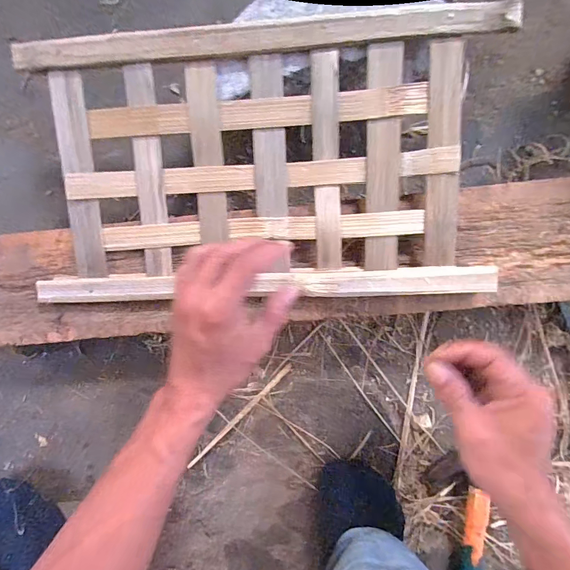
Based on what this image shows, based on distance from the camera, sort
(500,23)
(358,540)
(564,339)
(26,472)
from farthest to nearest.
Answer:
(26,472)
(564,339)
(358,540)
(500,23)

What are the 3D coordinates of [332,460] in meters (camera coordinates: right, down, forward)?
(0.054, 0.198, 0.402)

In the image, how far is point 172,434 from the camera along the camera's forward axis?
0.26 meters

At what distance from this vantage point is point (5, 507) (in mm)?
400

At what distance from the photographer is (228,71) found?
0.31 m

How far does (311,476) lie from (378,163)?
1.107 ft

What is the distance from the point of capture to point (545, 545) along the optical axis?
0.23 meters

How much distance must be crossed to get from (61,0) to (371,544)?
624 mm

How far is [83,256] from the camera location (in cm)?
34.2

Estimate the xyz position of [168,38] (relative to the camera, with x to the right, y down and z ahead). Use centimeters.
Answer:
(-9.9, -21.1, 30.7)

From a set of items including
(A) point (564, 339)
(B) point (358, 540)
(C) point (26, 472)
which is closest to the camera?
(B) point (358, 540)

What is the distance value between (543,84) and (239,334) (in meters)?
0.39

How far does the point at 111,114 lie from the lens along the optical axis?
12.57 inches

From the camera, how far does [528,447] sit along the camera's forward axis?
9.57 inches

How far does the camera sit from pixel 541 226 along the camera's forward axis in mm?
329

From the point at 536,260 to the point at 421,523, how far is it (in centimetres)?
31.7

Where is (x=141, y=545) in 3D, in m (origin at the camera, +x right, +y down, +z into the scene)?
(-0.098, 0.179, 0.243)

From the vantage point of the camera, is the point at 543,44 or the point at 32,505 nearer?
the point at 543,44

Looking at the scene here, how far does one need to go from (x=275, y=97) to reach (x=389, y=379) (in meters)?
0.30

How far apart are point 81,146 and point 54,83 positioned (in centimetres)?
5.6

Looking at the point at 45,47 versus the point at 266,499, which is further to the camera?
the point at 266,499

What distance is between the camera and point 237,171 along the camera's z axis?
324mm

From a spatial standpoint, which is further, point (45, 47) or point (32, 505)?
point (32, 505)
